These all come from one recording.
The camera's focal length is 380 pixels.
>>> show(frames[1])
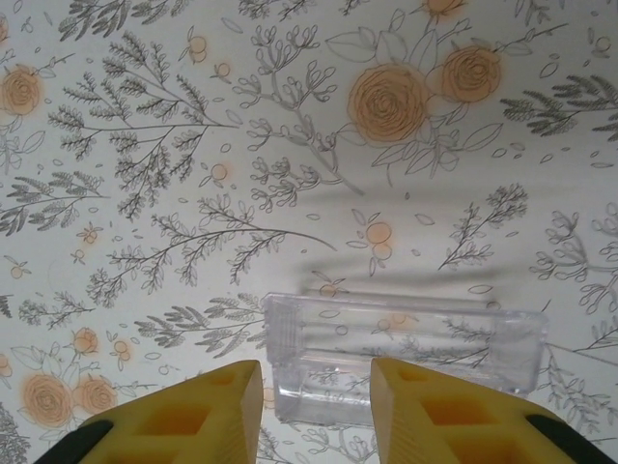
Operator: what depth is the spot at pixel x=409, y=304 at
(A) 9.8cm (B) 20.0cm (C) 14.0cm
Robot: B
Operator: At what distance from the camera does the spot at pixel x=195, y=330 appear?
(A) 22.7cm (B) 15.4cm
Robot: A
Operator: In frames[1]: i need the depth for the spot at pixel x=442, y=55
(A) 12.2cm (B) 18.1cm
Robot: B
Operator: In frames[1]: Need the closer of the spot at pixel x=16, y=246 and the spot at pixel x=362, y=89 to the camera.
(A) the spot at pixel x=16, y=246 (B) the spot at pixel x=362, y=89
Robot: B
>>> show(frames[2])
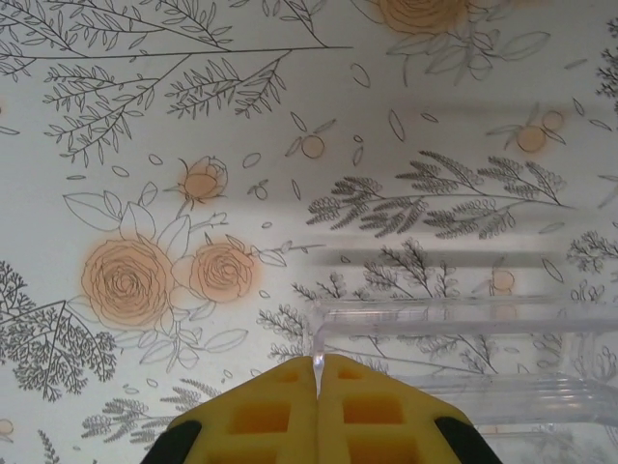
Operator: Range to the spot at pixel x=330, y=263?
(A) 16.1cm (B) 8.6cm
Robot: A
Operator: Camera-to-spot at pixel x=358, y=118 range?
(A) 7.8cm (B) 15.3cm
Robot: B
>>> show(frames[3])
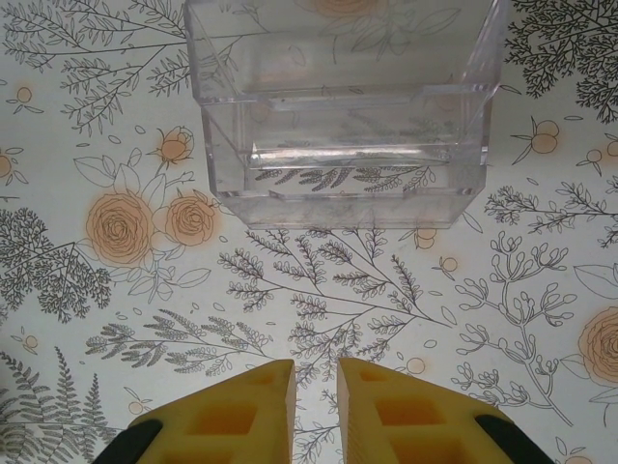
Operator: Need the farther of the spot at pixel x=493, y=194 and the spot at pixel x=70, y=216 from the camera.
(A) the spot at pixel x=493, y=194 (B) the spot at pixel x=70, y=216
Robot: B
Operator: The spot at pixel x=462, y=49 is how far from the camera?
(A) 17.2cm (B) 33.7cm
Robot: A
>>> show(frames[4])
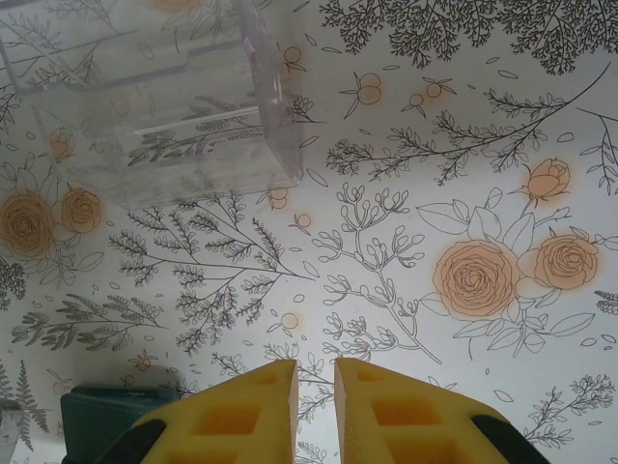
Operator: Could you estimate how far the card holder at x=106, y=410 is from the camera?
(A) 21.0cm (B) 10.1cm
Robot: A
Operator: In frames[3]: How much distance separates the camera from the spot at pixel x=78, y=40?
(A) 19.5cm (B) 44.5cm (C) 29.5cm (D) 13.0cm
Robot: A
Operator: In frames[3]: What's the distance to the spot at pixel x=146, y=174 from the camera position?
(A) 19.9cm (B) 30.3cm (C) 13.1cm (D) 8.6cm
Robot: A
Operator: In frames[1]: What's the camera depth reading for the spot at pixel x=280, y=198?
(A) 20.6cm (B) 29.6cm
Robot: A
